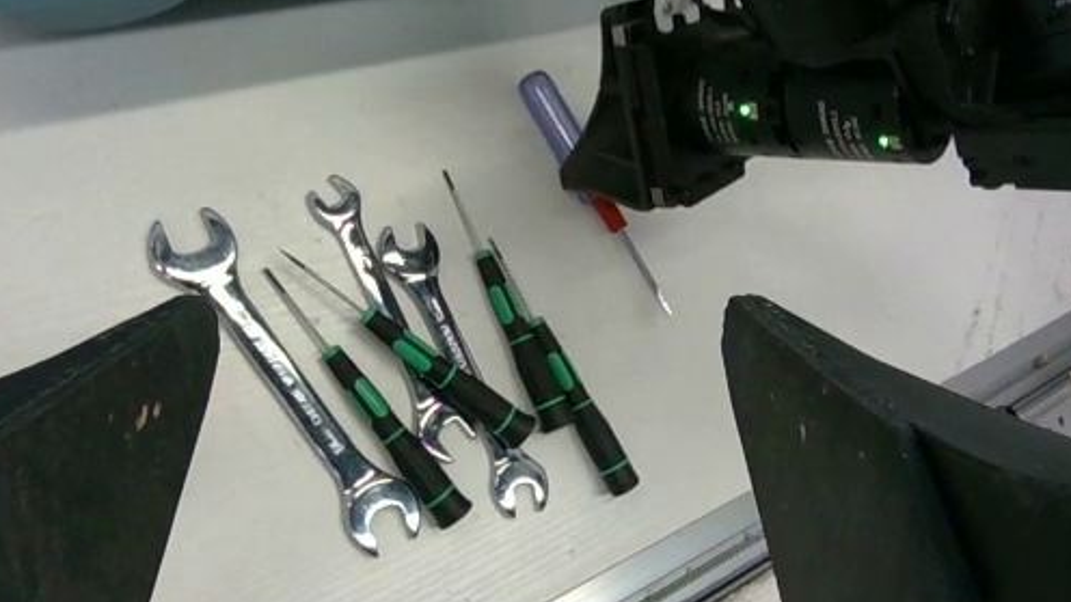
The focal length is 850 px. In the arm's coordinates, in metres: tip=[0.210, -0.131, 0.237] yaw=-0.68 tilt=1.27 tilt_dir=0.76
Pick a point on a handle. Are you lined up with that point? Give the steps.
Handle: at (549, 108)
Going straight down, the gripper lands at: (253, 443)
Gap right in the image ≈ 0.138 m
Gap up in the image ≈ 0.184 m
Image right, in the arm's axes = (cos(yaw), sin(yaw)) = (cos(-0.68), sin(-0.68)) = (0.778, -0.629)
Image up, in the arm's axes = (-sin(yaw), cos(yaw)) = (0.629, 0.778)
Move = gap right · image right + gap up · image up = 0.138 · (0.778, -0.629) + 0.184 · (0.629, 0.778) = (0.223, 0.056) m
New position = tip + move = (0.210, -0.131) + (0.223, 0.056) = (0.433, -0.075) m
Distance to move = √(0.223² + 0.056²) = 0.230 m
Lined up (within 0.02 m)? 0.230 ≥ 0.02, so no
